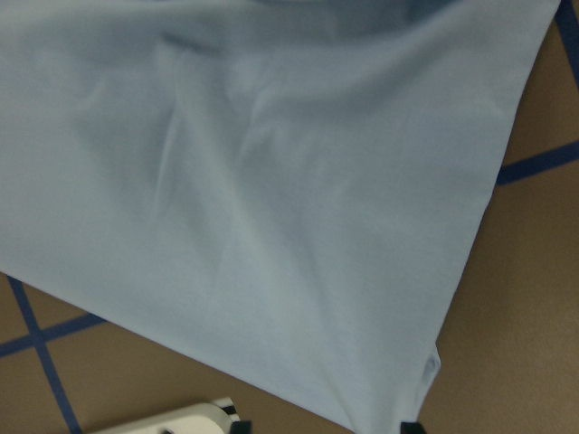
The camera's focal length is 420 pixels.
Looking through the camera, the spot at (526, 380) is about 10 in away.
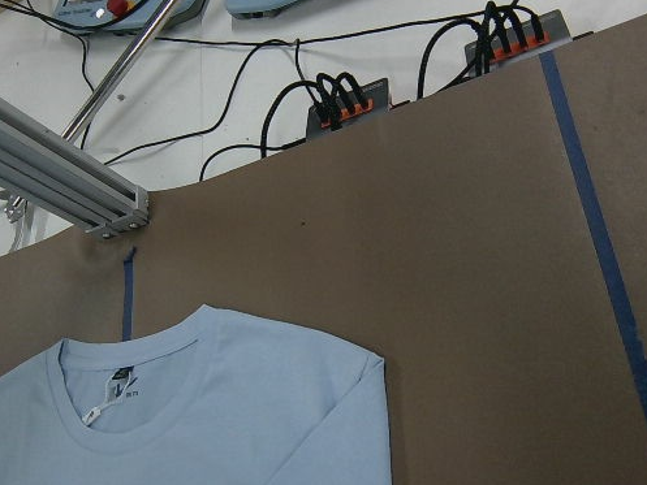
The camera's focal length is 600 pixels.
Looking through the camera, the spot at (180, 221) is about 22 in away.
